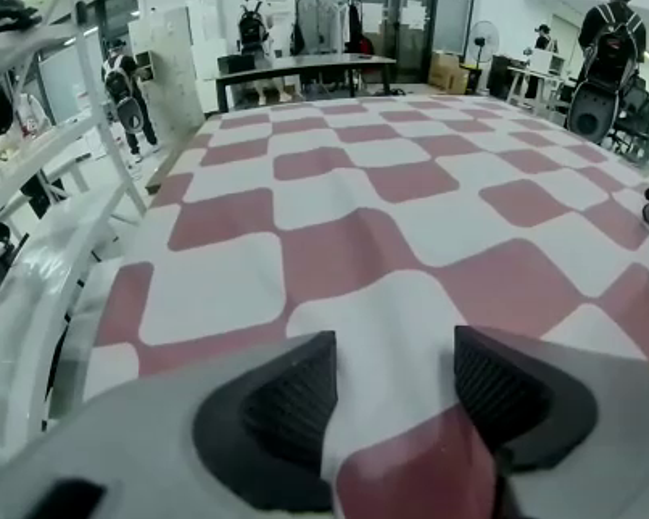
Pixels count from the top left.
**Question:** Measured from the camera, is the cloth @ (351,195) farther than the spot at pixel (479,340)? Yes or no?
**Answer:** yes

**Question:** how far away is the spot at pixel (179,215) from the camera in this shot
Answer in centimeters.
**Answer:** roughly 20.4 centimeters

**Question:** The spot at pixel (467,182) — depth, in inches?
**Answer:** roughly 7.7 inches

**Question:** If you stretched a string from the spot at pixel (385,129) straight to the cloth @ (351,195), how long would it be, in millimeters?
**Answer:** roughly 176 millimeters

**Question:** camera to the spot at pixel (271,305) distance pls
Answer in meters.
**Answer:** roughly 0.136 meters

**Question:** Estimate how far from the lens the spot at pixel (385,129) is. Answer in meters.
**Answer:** roughly 0.302 meters

